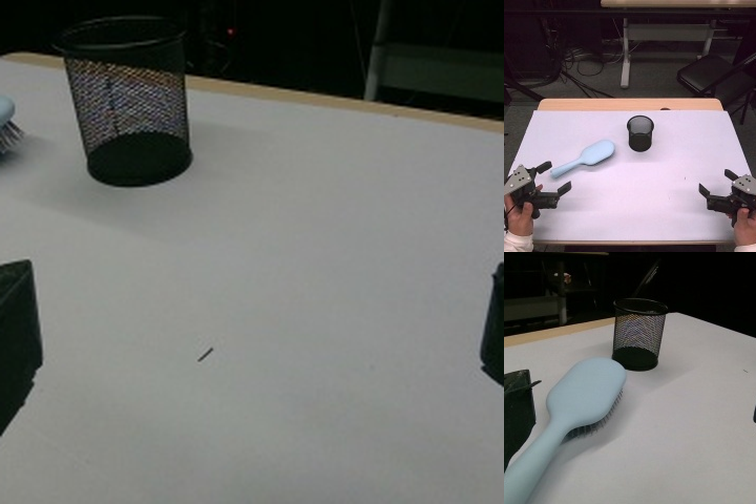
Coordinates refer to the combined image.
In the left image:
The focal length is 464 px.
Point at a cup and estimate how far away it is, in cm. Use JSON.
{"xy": [128, 98], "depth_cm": 30.1}
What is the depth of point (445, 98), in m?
1.801
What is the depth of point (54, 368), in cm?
21.0
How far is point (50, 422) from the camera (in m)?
0.189
